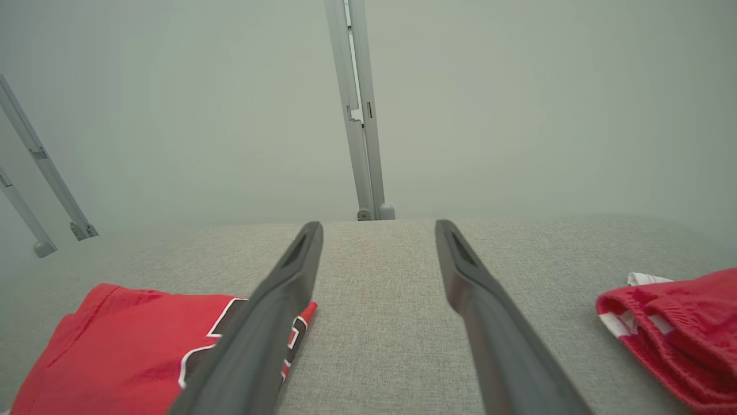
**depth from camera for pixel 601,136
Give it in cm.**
approx. 58.4 cm

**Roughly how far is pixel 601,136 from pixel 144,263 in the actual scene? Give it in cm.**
approx. 86.3 cm

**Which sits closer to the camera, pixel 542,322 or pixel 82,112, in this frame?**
pixel 542,322

